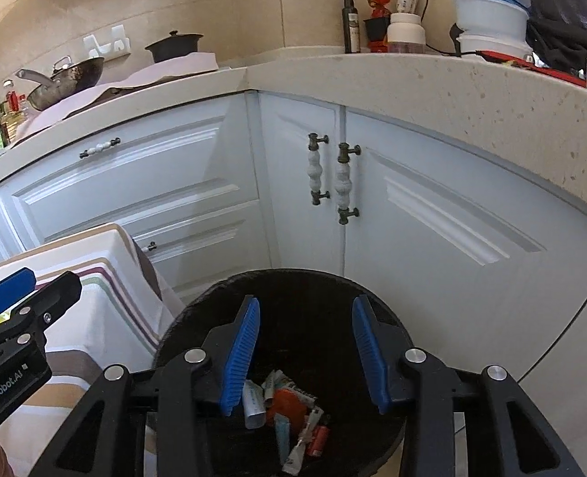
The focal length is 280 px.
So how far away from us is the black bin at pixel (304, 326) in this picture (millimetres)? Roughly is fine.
~376 mm
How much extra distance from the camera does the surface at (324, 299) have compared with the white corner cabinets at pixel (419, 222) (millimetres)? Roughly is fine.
~70 mm
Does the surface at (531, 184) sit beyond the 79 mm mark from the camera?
yes
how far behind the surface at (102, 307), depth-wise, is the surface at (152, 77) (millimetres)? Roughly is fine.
~318 mm
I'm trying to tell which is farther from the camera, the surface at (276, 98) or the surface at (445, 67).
the surface at (276, 98)
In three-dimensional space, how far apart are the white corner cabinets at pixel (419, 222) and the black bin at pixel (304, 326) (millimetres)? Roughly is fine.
~209 mm
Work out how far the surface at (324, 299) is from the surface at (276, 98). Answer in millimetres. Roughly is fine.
~425 mm
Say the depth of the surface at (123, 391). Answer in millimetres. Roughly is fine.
~59 mm
